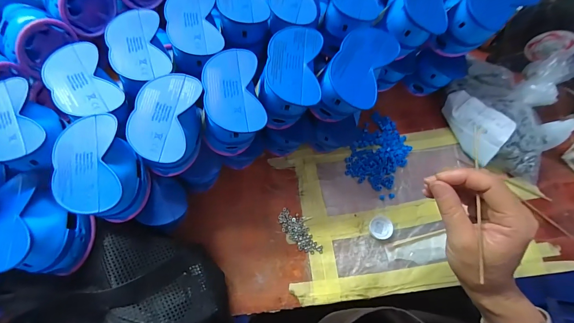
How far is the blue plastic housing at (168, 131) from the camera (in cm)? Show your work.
Edges: (167, 74), (167, 176)
Actual size ≈ 11.2 cm
Size in the image = 176 - 74 = 102 px
Focal length ≈ 280 px
Distance = focal length * actual size / size in the image = 280 * 11.2 / 102 = 30.7 cm
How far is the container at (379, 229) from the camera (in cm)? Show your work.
Edges: (381, 214), (381, 240)
Actual size ≈ 3.4 cm
Size in the image = 240 - 214 = 26 px
Distance = focal length * actual size / size in the image = 280 * 3.4 / 26 = 36.6 cm
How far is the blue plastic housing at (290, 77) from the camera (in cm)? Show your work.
Edges: (290, 26), (286, 128)
Actual size ≈ 11.9 cm
Size in the image = sqrt((290 - 286)^2 + (128 - 26)^2) = 102 px
Distance = focal length * actual size / size in the image = 280 * 11.9 / 102 = 32.7 cm
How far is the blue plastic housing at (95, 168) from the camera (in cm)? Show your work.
Edges: (109, 113), (109, 221)
Actual size ≈ 11.2 cm
Size in the image = 221 - 113 = 108 px
Distance = focal length * actual size / size in the image = 280 * 11.2 / 108 = 29.0 cm
